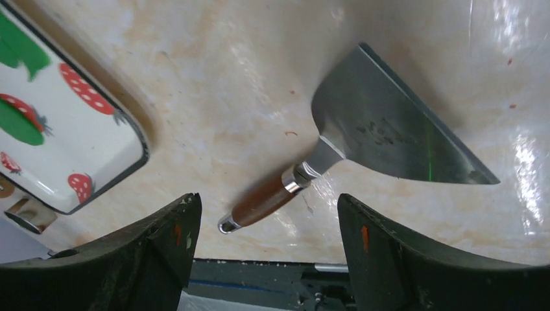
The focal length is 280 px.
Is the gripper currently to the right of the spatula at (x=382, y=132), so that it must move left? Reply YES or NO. NO.
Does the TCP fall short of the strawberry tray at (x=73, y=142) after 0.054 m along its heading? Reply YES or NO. YES.
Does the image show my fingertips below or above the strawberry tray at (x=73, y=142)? The fingertips appear below the strawberry tray at (x=73, y=142) in the image.
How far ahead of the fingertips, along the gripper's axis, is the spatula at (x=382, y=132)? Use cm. I'd say 1.9 cm.
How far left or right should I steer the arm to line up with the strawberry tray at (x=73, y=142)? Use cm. Close to 21.3 cm left.
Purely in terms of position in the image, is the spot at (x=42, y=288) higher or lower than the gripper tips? The spot at (x=42, y=288) is lower in the image.
